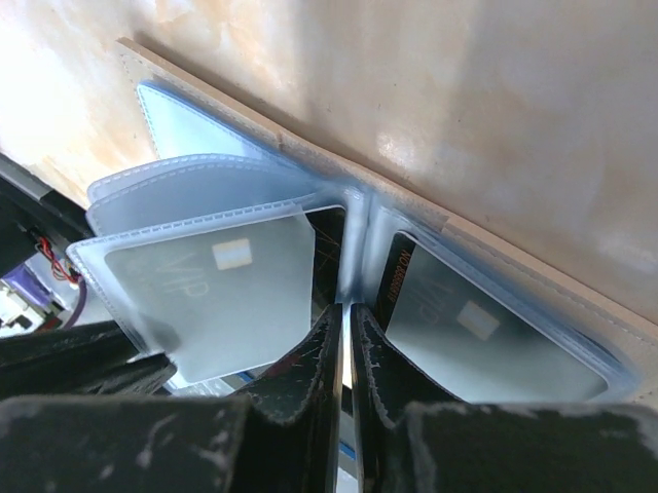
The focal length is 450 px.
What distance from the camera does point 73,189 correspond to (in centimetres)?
28.0

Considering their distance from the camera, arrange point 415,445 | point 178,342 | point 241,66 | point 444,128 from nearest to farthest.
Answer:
point 415,445 → point 444,128 → point 241,66 → point 178,342

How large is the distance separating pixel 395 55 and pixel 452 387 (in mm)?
90

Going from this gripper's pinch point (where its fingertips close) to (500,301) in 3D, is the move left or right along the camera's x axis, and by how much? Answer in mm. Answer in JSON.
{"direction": "right", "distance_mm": 31}

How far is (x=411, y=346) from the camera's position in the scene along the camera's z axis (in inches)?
4.97

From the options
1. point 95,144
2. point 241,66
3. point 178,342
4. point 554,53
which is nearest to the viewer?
point 554,53

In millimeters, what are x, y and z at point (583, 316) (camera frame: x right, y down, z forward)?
(52, 14, 87)

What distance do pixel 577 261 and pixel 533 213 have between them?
0.043ft

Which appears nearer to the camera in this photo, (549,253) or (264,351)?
(549,253)

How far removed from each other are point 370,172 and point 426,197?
14 millimetres

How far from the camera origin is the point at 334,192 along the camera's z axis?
0.357ft

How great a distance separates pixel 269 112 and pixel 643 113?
79mm

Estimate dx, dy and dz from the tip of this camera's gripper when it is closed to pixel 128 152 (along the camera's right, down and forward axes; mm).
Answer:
(-87, -59, 35)

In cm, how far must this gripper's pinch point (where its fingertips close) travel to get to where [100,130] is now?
12.6

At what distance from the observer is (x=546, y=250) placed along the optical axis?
0.086 meters

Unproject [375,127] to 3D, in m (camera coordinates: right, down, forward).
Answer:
(0.010, -0.025, 0.092)

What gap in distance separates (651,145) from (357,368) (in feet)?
0.209

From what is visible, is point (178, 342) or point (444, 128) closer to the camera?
point (444, 128)

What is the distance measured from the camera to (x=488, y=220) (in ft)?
0.296

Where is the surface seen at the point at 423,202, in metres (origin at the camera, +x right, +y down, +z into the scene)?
(0.021, -0.010, 0.096)

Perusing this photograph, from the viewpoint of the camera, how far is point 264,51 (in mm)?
98

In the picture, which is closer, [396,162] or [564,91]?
[564,91]

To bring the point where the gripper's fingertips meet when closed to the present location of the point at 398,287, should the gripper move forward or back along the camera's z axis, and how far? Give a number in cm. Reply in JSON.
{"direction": "back", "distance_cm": 3.3}

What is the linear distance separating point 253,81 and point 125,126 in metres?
0.085

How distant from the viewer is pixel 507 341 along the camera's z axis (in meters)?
0.100

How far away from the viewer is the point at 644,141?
62 millimetres

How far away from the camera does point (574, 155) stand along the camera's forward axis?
0.069 metres
